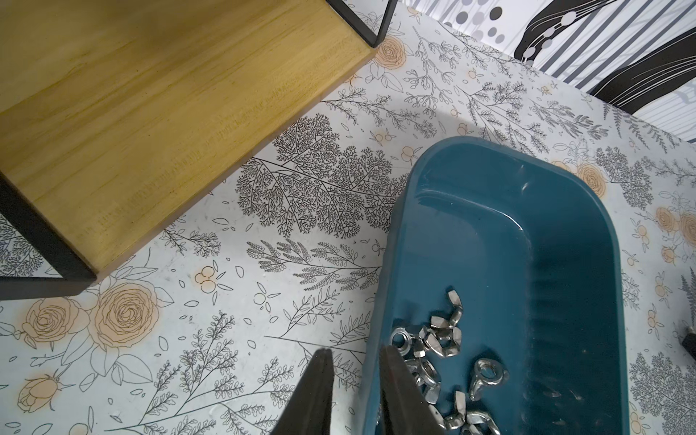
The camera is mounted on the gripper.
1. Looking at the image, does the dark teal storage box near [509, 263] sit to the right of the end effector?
Yes.
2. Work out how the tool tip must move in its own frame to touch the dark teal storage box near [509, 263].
146 millimetres right / 47 millimetres down / 120 millimetres forward.
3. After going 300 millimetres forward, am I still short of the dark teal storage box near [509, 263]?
No.
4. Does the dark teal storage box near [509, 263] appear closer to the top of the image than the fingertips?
Yes.
